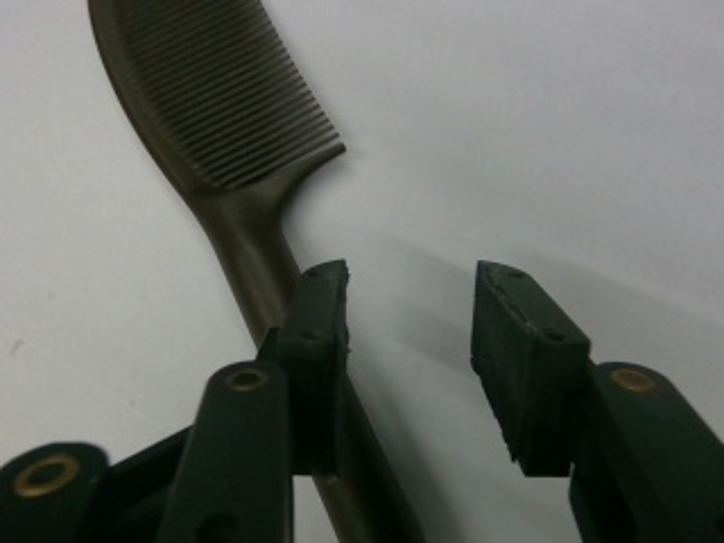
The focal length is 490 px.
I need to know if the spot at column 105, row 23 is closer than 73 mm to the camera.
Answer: nope
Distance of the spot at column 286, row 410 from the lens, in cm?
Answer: Approximately 6.2 cm.
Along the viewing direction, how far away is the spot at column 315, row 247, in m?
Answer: 0.140 m from the camera.
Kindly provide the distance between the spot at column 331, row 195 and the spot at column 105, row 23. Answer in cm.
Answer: Straight line: 8.9 cm.
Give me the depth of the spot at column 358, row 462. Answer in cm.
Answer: About 9.8 cm from the camera.
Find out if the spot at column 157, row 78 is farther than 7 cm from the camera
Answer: yep
